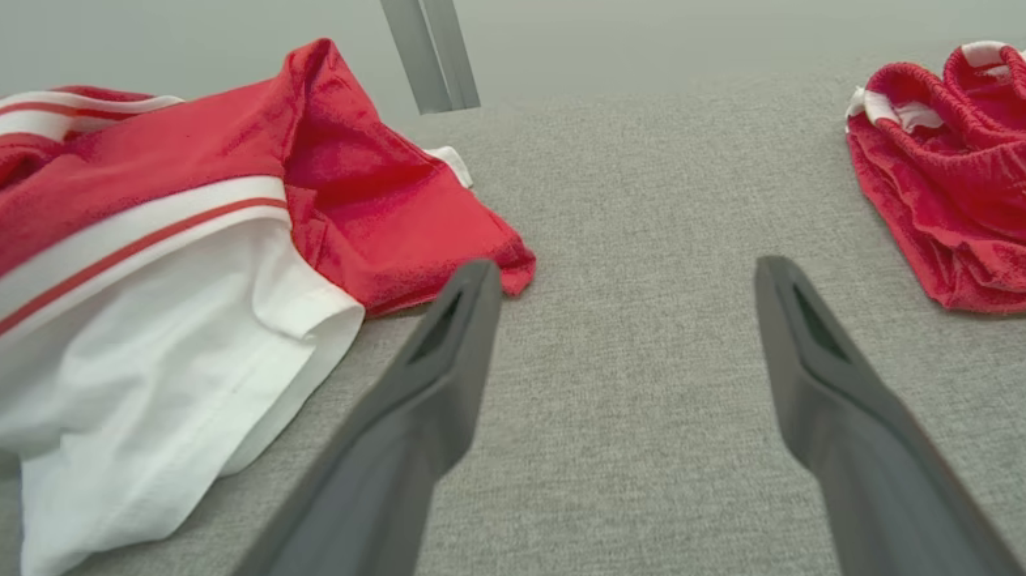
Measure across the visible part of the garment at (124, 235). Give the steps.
Actual size ≈ 14.4 cm
Edge pixels: (26, 93), (268, 442)
Apparent size = √((268 - 26)² + (442 - 93)²) = 425 px
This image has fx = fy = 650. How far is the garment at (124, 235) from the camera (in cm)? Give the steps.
Depth = focal length · actual size / apparent size = 650 · 14.4 / 425 = 22.0 cm
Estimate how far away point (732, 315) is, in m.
0.234
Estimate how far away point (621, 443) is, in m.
0.199
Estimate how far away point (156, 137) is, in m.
0.240
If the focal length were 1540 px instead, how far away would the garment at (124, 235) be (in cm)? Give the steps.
Depth = focal length · actual size / apparent size = 1540 · 14.4 / 425 = 52.2 cm
